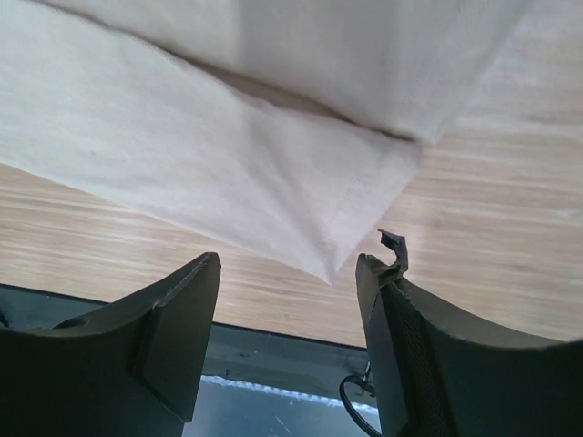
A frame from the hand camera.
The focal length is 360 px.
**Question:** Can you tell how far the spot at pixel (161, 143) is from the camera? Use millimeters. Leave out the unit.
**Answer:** 201

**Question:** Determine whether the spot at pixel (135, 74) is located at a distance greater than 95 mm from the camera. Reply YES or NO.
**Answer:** YES.

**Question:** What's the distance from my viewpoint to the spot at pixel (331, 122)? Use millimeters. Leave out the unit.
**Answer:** 175

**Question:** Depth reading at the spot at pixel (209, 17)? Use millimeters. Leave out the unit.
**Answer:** 151

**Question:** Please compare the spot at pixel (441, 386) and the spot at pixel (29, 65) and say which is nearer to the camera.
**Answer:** spot at pixel (441, 386)

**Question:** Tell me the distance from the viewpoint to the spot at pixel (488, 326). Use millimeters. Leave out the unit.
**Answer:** 77

